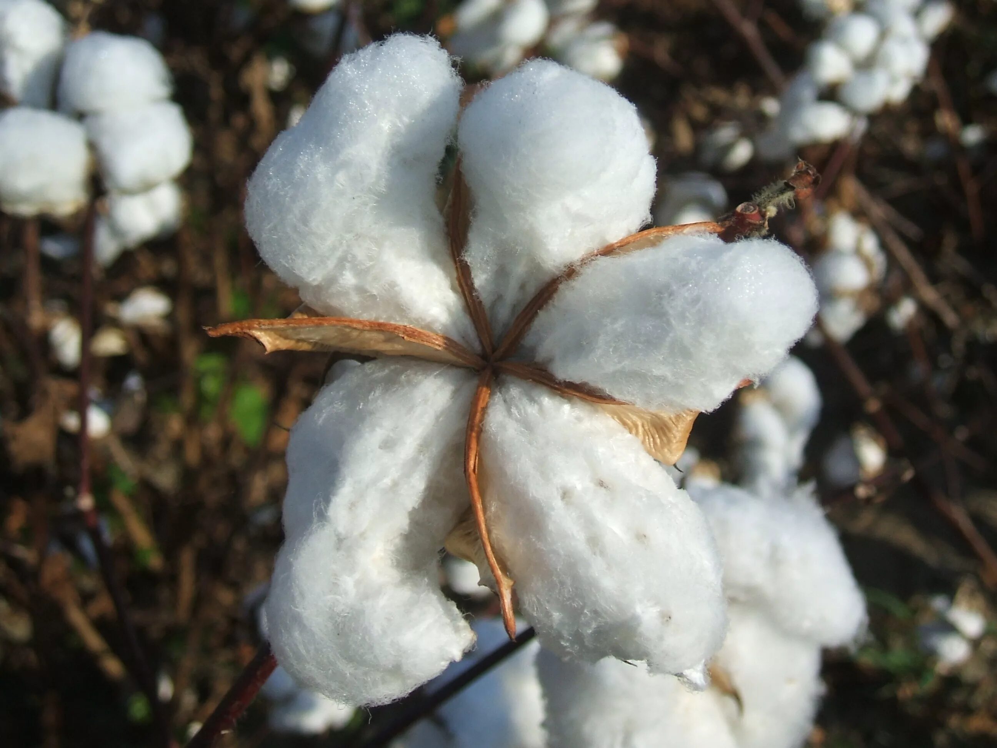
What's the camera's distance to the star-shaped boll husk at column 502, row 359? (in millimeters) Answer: Approximately 160 mm.
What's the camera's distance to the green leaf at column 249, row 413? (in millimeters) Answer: Approximately 476 mm.
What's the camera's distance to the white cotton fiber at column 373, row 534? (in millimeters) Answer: Approximately 152 mm.
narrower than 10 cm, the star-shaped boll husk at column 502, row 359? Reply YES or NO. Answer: YES.
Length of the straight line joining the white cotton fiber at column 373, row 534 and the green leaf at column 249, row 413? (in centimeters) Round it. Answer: Approximately 34 cm.
